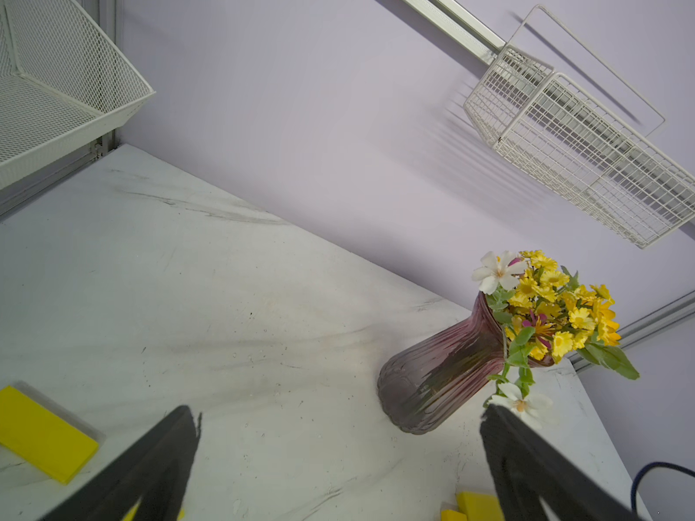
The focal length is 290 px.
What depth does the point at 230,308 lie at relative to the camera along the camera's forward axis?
1.350ft

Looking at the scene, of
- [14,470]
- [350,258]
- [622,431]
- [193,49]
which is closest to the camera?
[14,470]

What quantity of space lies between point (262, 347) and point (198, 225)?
222 mm

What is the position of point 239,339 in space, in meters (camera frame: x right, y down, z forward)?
(-0.144, 0.099, 0.389)

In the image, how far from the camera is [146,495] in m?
0.073

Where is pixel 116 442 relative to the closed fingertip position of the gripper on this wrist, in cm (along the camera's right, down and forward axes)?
(-21.5, 11.0, 17.6)

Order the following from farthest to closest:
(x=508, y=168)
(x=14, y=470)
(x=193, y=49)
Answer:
(x=508, y=168), (x=193, y=49), (x=14, y=470)

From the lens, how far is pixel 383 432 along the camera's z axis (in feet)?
1.344

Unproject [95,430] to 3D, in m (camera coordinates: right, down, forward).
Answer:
(-0.234, 0.148, 0.271)

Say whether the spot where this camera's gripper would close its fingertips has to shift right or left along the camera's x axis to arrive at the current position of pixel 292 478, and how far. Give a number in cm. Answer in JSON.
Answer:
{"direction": "left", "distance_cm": 5.9}

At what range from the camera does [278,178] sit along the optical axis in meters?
0.554

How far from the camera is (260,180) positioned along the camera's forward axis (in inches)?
21.91

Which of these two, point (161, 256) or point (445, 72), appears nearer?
point (161, 256)

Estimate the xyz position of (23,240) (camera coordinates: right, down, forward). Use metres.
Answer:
(-0.378, -0.022, 0.336)

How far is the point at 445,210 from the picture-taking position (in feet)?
1.901

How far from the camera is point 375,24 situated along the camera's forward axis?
406mm

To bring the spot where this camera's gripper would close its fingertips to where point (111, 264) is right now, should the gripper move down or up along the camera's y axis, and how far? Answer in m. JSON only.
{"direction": "up", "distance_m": 0.045}

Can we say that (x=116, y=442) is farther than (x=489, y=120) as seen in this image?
No

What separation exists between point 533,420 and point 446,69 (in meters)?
0.432

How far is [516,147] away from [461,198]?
0.123 metres

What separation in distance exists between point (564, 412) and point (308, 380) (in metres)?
0.608

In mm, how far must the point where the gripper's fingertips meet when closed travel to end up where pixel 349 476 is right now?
320

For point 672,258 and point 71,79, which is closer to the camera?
point 71,79

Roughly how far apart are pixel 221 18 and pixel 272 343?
17.36 inches

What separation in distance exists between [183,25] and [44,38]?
0.622 ft

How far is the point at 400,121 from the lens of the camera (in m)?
0.483

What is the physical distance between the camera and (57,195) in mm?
390
